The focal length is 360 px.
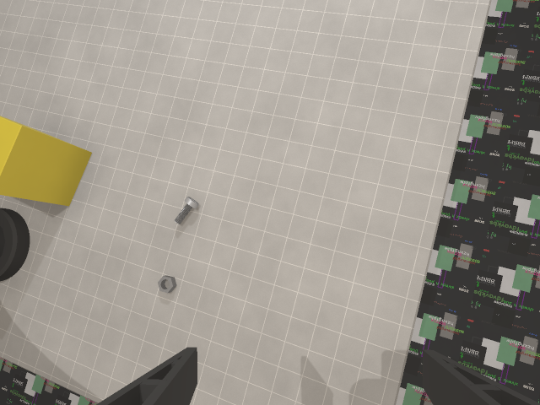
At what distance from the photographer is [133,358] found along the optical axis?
38.6cm

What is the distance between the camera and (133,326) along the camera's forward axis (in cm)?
39.1

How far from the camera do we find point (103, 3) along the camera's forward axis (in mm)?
463

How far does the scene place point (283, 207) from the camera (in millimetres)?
369

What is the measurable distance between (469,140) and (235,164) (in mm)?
1019

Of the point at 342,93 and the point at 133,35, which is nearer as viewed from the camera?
the point at 342,93

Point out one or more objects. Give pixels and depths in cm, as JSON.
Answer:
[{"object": "nut", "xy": [163, 283], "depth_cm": 38.6}, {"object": "bolt", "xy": [186, 209], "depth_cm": 38.4}, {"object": "box", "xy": [39, 164], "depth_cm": 37.5}]

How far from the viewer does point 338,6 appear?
386mm

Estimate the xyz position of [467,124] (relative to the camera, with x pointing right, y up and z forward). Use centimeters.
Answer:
(62.7, 24.9, 115.2)

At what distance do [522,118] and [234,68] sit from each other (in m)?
1.090

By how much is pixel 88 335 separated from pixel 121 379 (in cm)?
6.2

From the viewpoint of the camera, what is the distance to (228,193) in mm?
386

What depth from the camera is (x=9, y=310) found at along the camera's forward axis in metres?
0.432

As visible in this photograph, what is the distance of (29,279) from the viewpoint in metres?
0.432

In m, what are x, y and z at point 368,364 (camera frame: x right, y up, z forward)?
(0.090, -0.148, 0.330)

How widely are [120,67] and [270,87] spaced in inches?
7.69

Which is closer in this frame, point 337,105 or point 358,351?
point 358,351
